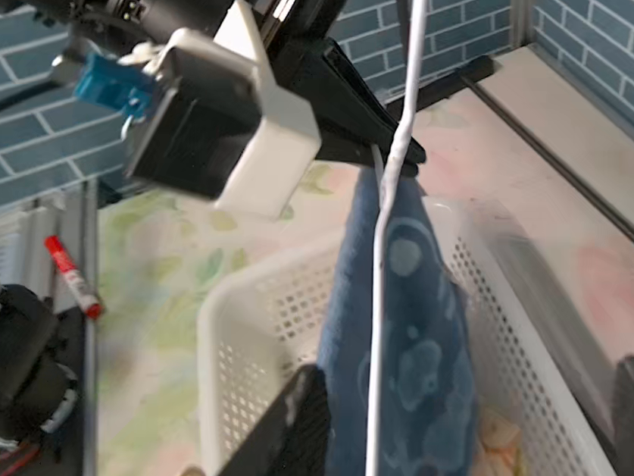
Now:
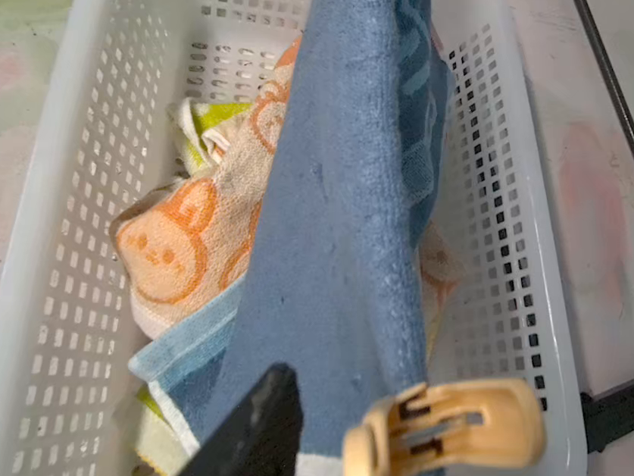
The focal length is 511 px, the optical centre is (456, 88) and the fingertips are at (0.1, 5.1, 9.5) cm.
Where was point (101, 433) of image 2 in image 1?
out of view
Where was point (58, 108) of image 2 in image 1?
[209, 466]
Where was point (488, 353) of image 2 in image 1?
out of view
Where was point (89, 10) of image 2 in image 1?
[207, 393]
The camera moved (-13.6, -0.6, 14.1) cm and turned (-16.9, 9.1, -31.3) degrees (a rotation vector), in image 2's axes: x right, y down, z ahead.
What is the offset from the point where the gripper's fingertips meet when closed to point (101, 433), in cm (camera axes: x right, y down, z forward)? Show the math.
Same point in image 1: out of view, so can't triangulate
Depth by eye ≈ 25.5 cm
Right of the camera ≈ -17.9 cm
Down from the camera ≈ 16.1 cm
From the fingertips = (right, down, depth) - fingertips = (-17.9, 16.1, 25.5) - (0.1, 5.1, 9.5) = (-18.0, 11.0, 16.0) cm
Would closing now pinch that exact spot? no
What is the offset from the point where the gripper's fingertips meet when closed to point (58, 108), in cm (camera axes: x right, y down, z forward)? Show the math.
Same point in image 1: (209, 466)
Lens distortion: small, but non-square pixels can throw off triangulation
Depth by eye ≈ 23.7 cm
Right of the camera = (x - centre x) × depth / focal length = (58 - 456) × 23.7 / 511 = -18.5 cm
Down from the camera = (y - centre y) × depth / focal length = (108 - 88) × 23.7 / 511 = 0.9 cm
From the fingertips = (right, down, depth) - fingertips = (-18.5, 0.9, 23.7) - (0.1, 5.1, 9.5) = (-18.6, -4.2, 14.2) cm
Would closing now pinch that exact spot? no
